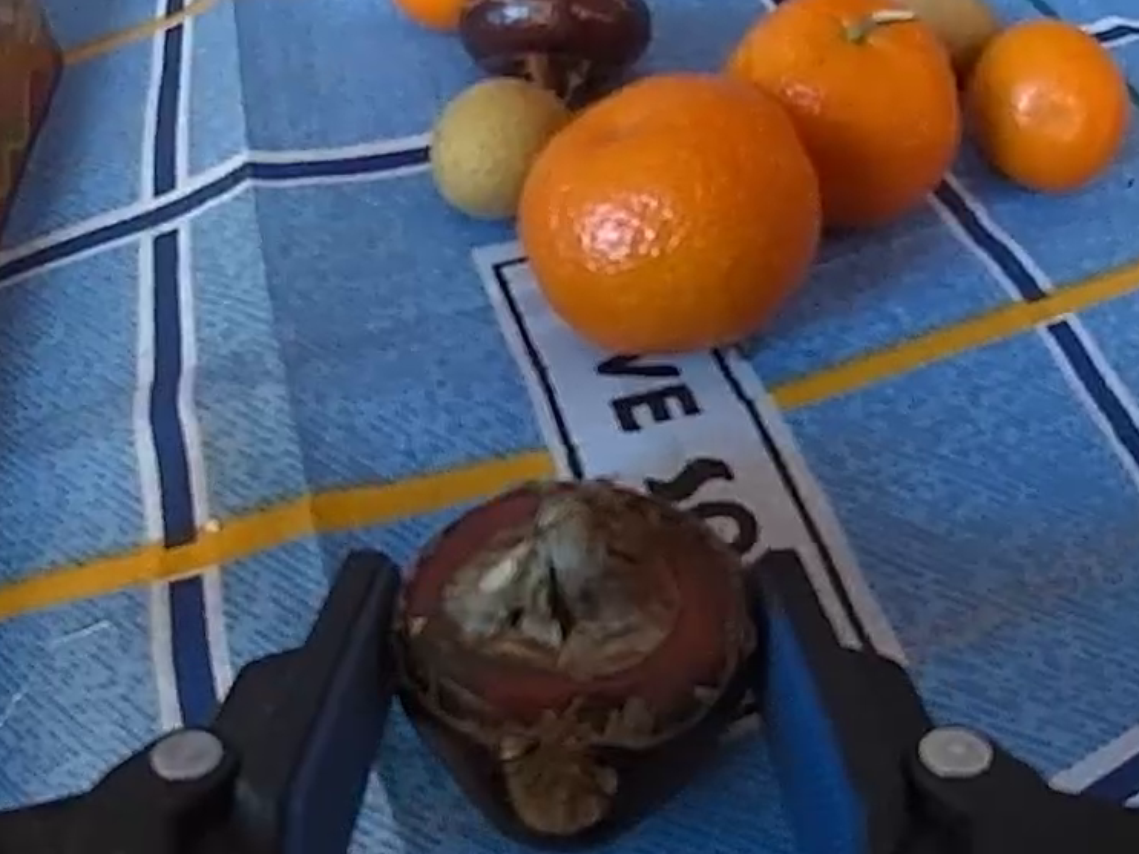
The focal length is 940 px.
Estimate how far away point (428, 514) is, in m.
0.134
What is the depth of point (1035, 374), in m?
0.152
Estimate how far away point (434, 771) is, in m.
0.110
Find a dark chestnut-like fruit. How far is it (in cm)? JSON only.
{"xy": [577, 637], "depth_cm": 9.7}
